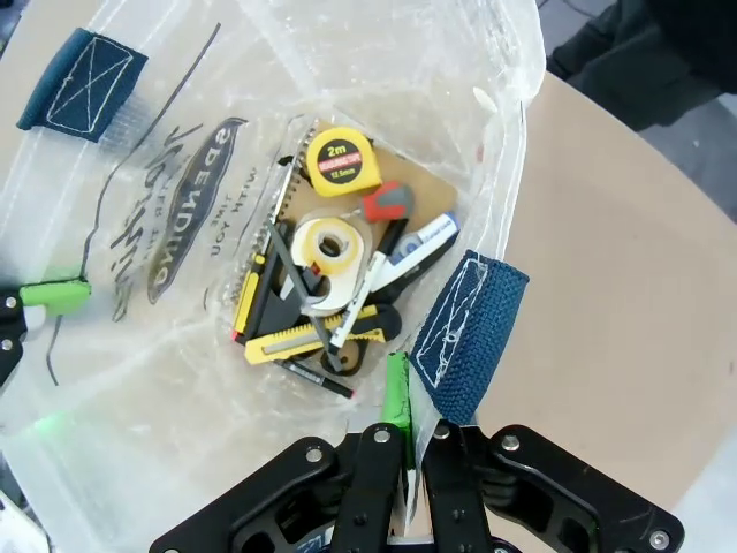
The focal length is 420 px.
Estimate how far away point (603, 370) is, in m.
0.402
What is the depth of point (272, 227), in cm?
36.2
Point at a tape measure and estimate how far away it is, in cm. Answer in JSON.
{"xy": [341, 158], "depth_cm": 35.2}
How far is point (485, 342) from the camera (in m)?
0.105
